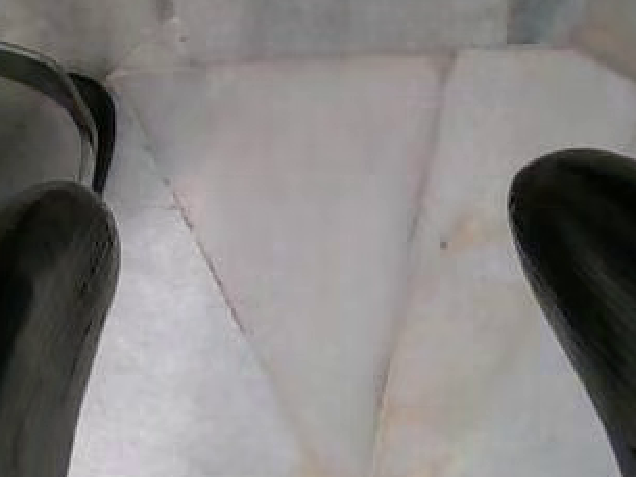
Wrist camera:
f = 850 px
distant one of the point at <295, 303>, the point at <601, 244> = point at <295, 303>
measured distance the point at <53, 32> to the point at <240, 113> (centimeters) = 14.4
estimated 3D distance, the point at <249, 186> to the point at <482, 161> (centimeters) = 17.3
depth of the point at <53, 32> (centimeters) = 56.9
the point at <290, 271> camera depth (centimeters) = 63.5
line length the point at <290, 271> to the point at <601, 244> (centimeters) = 54.9
